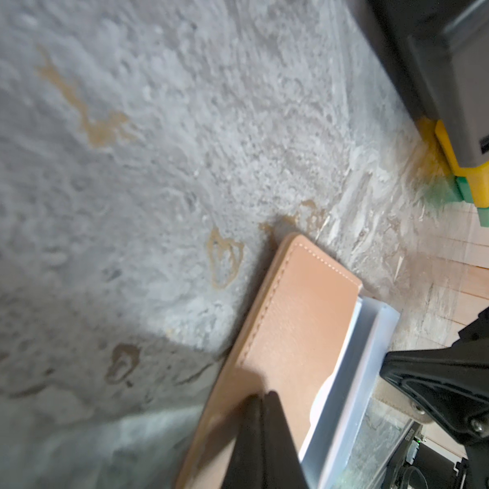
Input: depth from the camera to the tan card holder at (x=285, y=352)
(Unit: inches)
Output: Approx. 3.9in.
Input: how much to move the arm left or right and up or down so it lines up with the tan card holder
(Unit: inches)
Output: 0.4in to the right, then 0.5in up.
